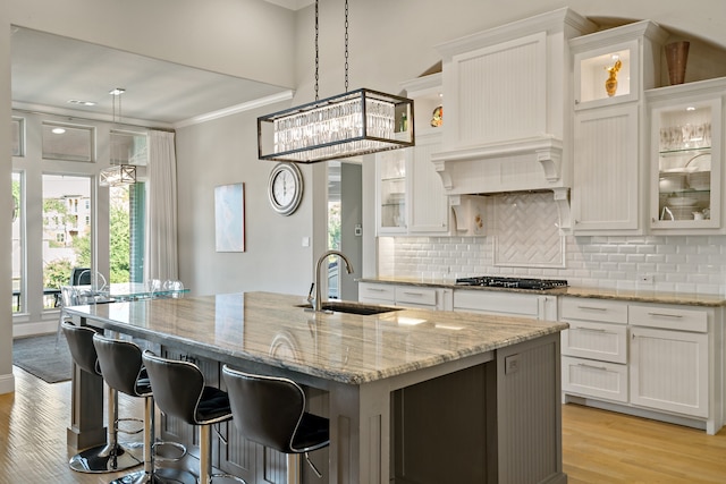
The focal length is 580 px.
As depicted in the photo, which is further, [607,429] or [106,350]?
[607,429]

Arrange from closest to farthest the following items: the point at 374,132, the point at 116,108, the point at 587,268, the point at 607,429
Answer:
the point at 374,132
the point at 607,429
the point at 587,268
the point at 116,108

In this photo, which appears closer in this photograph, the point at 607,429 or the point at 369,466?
the point at 369,466

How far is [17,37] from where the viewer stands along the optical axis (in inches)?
209

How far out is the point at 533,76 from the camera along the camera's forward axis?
4.63 meters

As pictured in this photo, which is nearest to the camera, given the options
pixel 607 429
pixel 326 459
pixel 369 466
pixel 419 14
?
pixel 369 466

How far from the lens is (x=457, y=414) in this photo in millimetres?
2703

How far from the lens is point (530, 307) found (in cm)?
461

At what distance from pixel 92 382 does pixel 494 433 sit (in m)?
2.55

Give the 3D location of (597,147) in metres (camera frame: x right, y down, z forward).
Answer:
(1.81, -0.73, 4.50)

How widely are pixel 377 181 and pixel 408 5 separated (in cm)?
182

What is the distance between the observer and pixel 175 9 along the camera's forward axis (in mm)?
5973

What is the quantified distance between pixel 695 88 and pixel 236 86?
4.89 meters

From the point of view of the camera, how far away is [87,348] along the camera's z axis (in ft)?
10.8

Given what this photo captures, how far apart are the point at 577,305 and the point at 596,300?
0.14m

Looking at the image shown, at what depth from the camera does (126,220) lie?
894cm

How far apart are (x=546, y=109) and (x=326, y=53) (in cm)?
306

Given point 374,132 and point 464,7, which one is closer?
point 374,132

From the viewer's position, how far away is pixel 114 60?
19.5ft

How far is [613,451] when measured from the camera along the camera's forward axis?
11.8ft

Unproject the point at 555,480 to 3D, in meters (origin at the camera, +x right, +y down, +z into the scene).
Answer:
(0.97, 1.21, 2.96)

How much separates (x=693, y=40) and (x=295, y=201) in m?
4.43

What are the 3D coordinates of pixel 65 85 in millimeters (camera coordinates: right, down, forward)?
(-3529, -1855, 6926)
